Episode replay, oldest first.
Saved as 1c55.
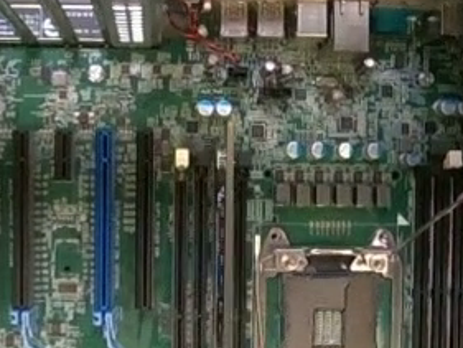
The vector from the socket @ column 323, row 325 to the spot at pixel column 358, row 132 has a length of 10.1 cm.
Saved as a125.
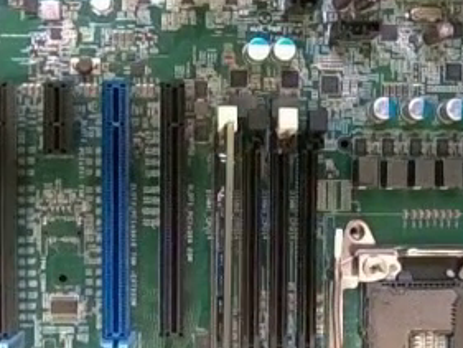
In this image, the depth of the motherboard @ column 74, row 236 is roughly 23.1 cm.
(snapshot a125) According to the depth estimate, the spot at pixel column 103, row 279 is 22.3 cm from the camera.
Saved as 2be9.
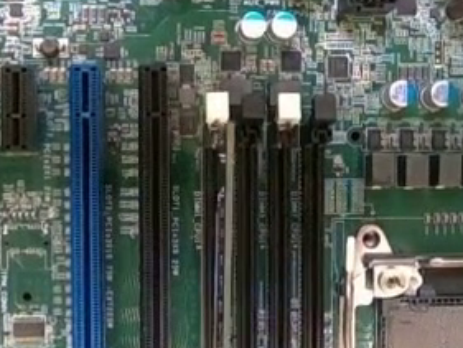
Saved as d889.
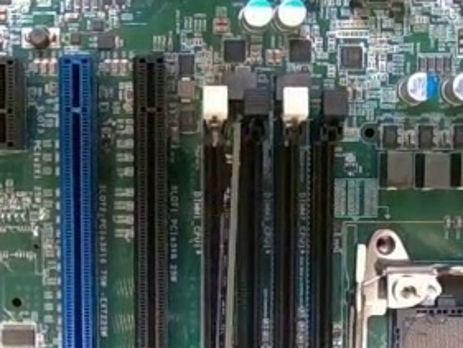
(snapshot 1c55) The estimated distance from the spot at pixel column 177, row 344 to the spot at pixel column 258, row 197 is 8.6 cm.
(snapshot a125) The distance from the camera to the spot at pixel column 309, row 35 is 24.3 cm.
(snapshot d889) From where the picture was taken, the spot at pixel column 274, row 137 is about 18.8 cm away.
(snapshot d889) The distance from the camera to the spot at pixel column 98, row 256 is 18.6 cm.
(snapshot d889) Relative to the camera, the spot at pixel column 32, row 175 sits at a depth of 18.5 cm.
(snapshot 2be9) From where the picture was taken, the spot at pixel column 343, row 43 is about 20.9 cm away.
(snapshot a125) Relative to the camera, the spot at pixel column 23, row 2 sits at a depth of 23.0 cm.
